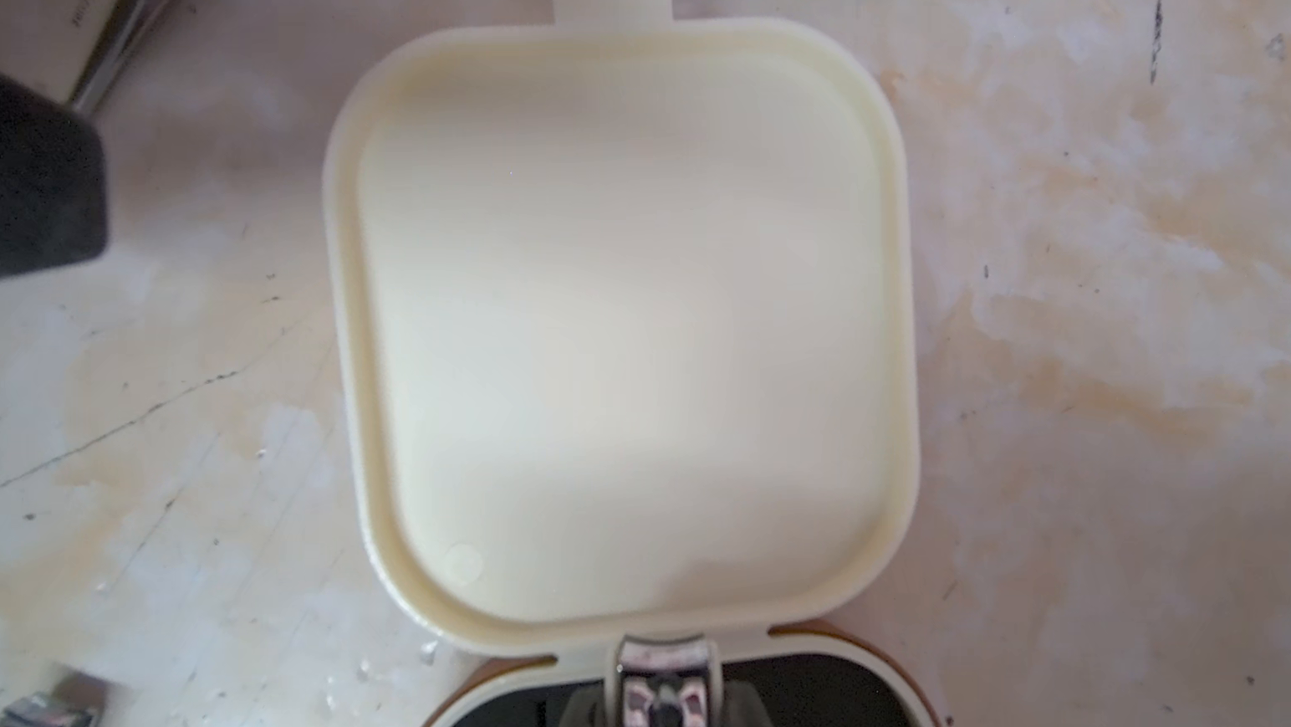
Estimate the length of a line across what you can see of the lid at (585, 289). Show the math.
Real size ≈ 13.8 cm
Edges: (338, 317), (908, 254)
Size in pixels = √((908 − 338)² + (317 − 254)²) = 573 px
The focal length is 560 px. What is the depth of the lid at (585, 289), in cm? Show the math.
Depth = focal length × real size / size in pixels = 560 × 13.8 / 573 = 13.5 cm
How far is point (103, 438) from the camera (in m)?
0.128
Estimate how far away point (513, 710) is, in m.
0.110
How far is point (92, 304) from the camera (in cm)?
13.1
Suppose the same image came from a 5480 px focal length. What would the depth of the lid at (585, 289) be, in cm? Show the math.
Depth = focal length × real size / size in pixels = 5480 × 13.8 / 573 = 132.0 cm
